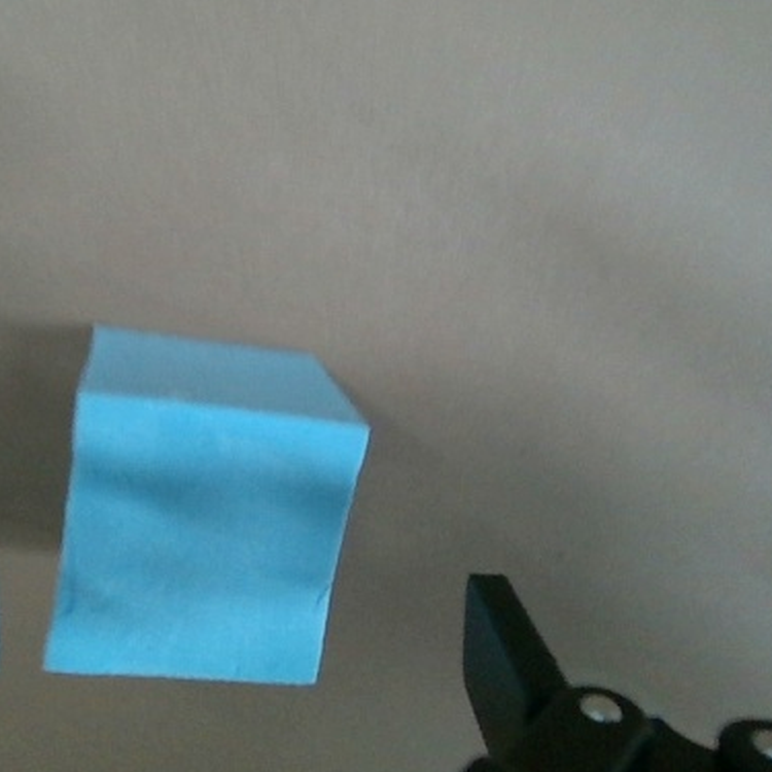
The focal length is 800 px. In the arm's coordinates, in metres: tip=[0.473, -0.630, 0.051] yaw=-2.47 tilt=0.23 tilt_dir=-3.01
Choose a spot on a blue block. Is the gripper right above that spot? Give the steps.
Blue block: pixel (204, 507)
Going straight down, the gripper lands at: (232, 621)
Offset right in the image ~ -0.005 m
Offset up in the image ~ 0.028 m
Image right, in the arm's axes = (cos(yaw), sin(yaw)) = (cos(-2.47), sin(-2.47)) = (-0.783, -0.622)
Image up, in the arm's axes = (-sin(yaw), cos(yaw)) = (0.622, -0.783)
Move = offset right * image right + offset up * image up = -0.005 * (-0.783, -0.622) + 0.028 * (0.622, -0.783) = (0.021, -0.019) m
Target = tip + move = (0.473, -0.630) + (0.021, -0.019) = (0.494, -0.649) m
Length of the move = sqrt(0.021**2 + (-0.019)**2) = 0.028 m
Lined up (within 0.02 m)? 0.028 >= 0.02, so no
